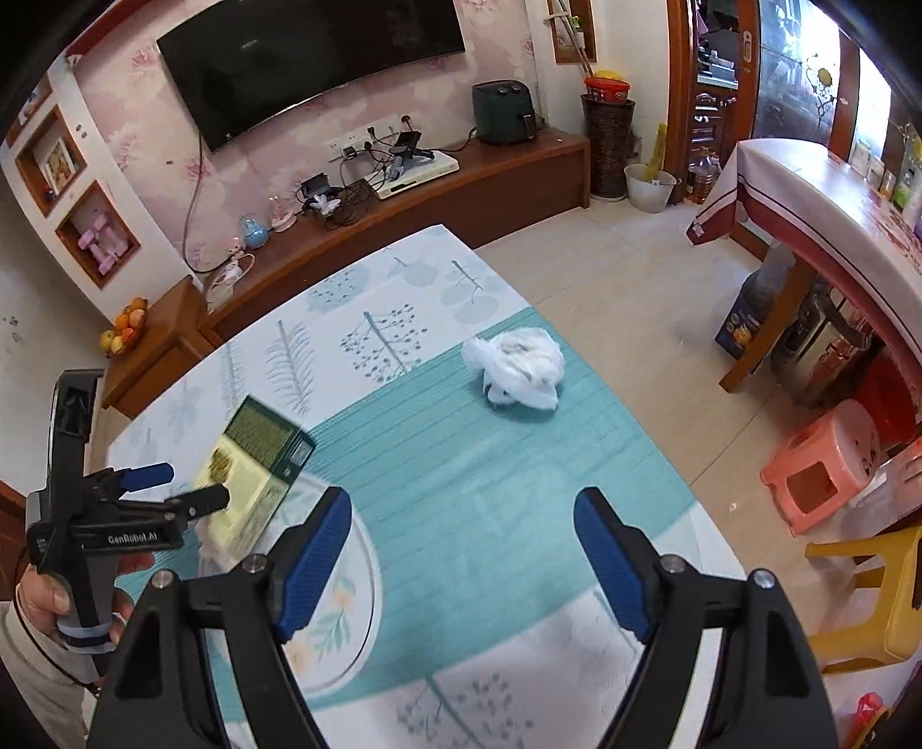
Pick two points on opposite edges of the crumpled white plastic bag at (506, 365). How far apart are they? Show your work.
Actual size ~ 7.6 cm
Endpoints: (464, 362), (565, 371)
Size in the image = sqrt((565 - 464)**2 + (371 - 362)**2) = 101 px
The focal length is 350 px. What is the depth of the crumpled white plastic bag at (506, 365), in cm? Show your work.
Depth = focal length * actual size / size in the image = 350 * 7.6 / 101 = 26.3 cm
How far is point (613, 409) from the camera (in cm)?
25.9
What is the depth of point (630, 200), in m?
1.454
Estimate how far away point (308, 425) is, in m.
0.305
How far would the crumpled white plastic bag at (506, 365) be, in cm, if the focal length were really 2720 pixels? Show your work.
Depth = focal length * actual size / size in the image = 2720 * 7.6 / 101 = 204.7 cm
